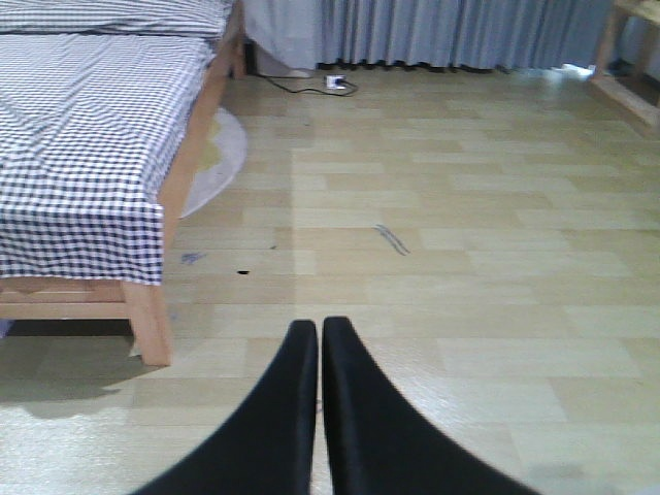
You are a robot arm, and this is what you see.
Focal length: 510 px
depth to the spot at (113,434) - 0.97 metres
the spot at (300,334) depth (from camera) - 0.12 metres
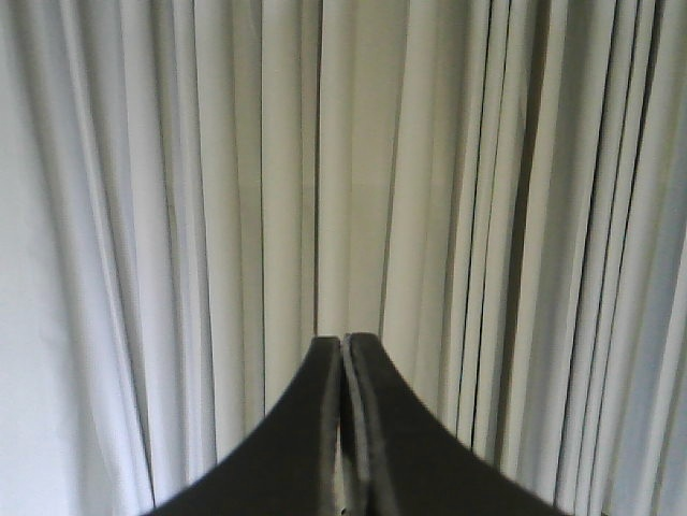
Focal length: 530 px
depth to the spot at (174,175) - 1.00 metres
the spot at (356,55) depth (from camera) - 1.00 metres
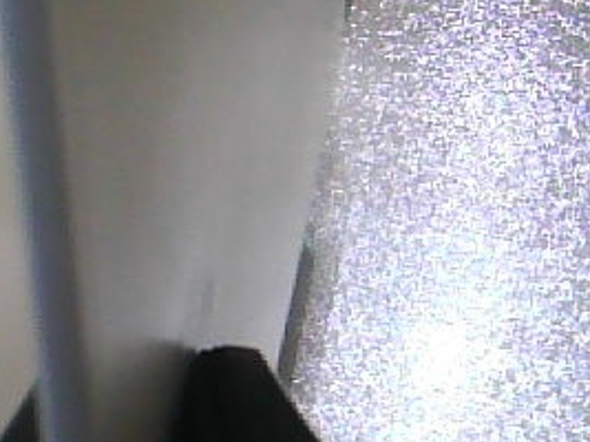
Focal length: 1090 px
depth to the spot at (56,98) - 0.06 metres
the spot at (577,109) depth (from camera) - 0.59 metres
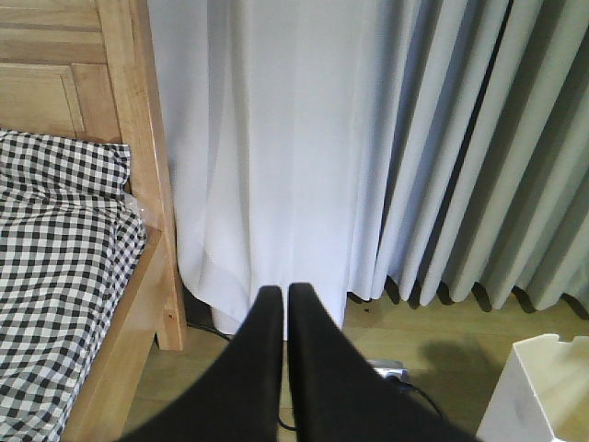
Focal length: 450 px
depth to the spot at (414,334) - 1.29 metres
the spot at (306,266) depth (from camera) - 1.08 metres
